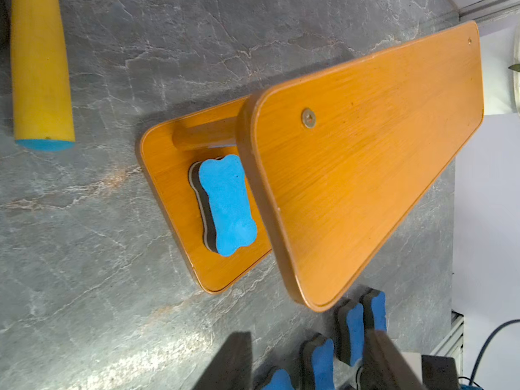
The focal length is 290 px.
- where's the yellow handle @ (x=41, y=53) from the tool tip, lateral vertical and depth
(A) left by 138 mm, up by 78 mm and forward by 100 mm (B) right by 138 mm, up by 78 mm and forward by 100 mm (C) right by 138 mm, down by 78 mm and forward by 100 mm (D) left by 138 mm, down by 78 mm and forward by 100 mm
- A
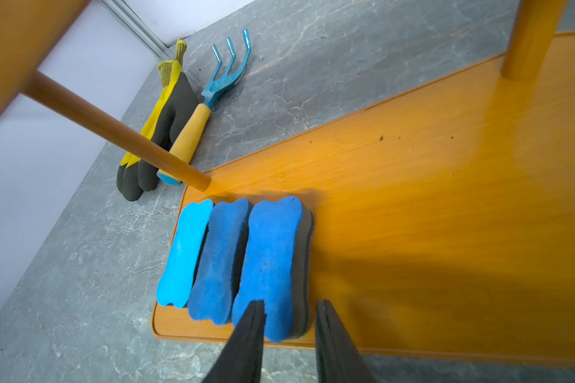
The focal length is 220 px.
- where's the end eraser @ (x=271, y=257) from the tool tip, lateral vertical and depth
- Left by 9 mm, up by 6 mm and forward by 26 mm.
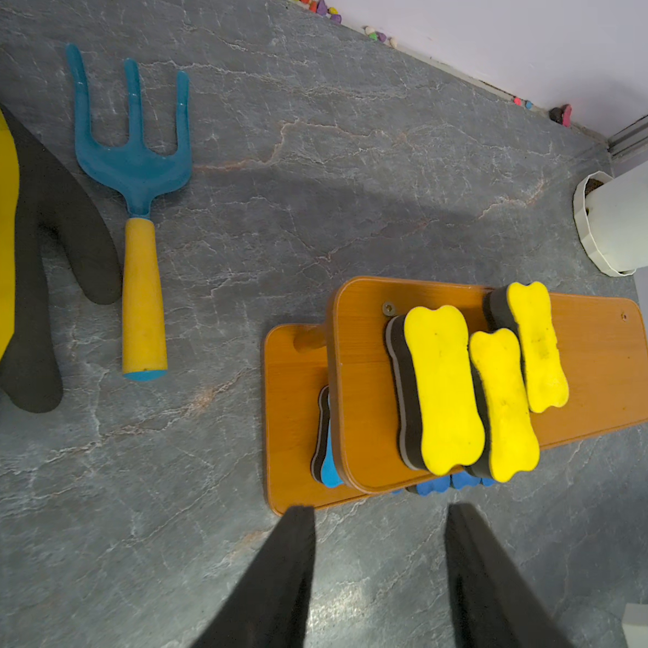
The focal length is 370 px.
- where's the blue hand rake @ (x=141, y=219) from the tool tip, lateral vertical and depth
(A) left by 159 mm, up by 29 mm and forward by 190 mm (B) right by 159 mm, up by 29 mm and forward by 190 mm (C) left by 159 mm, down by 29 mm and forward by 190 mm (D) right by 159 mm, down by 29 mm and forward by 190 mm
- A
